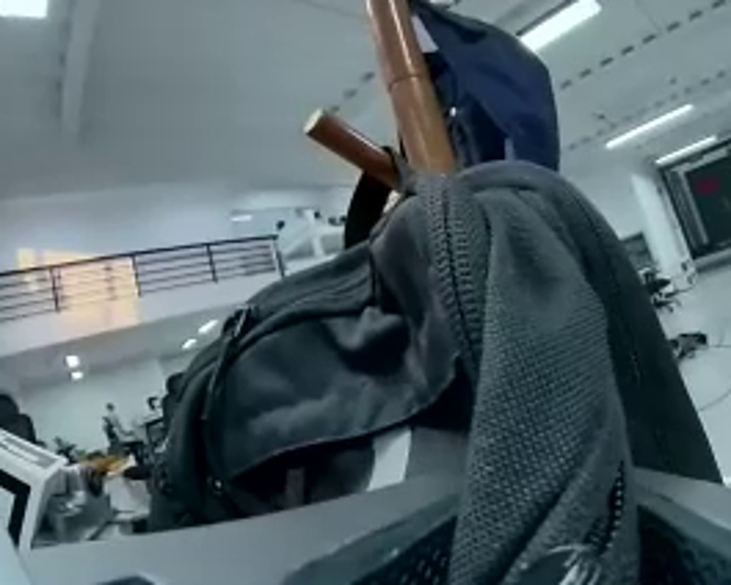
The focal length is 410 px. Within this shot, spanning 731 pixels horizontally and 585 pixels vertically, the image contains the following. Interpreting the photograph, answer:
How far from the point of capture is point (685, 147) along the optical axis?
12.997 feet

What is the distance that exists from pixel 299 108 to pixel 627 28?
291.4cm

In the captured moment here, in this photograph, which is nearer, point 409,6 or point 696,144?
point 409,6

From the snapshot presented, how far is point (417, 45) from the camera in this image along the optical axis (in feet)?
1.00

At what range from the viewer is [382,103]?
3248mm

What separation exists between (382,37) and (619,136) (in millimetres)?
5295

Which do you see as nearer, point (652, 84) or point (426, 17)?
point (426, 17)

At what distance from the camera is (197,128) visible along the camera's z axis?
342.6cm

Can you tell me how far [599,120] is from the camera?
434.1 cm

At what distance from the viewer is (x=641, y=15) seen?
8.259 feet

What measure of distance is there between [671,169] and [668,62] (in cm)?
149.6

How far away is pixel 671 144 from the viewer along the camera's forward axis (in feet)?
13.41

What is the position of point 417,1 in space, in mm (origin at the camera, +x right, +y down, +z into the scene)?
(24, -238, 309)

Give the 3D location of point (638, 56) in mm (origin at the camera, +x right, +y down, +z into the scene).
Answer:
(2511, -2444, 3163)

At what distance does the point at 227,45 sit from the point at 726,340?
4.26 metres

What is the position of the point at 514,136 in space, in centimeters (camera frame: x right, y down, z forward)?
(9.3, -10.5, 25.6)

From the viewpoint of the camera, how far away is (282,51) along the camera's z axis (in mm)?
2696

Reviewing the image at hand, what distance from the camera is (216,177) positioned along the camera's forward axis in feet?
14.39

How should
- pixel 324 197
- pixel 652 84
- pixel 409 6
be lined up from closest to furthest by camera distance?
pixel 409 6 < pixel 652 84 < pixel 324 197

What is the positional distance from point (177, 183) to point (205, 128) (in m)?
1.04

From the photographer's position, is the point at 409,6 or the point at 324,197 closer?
the point at 409,6

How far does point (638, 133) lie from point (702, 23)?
1.76 meters

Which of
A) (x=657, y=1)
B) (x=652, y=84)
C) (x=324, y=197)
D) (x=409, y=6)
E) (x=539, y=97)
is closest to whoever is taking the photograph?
(x=539, y=97)
